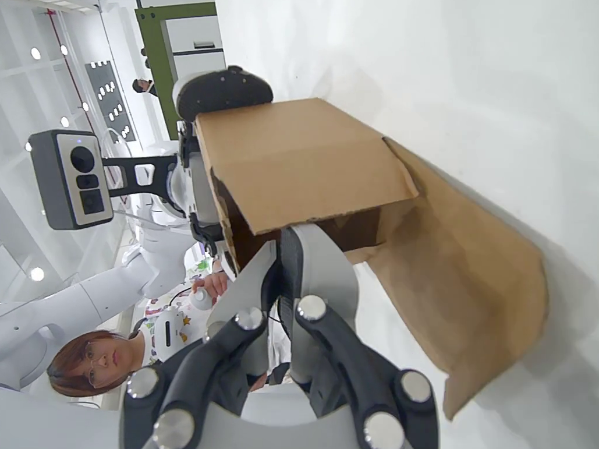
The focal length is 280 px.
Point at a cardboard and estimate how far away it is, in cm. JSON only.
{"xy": [463, 280], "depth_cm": 9.7}
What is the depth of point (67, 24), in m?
5.344
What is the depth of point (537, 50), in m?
0.059
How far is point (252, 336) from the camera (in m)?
0.081
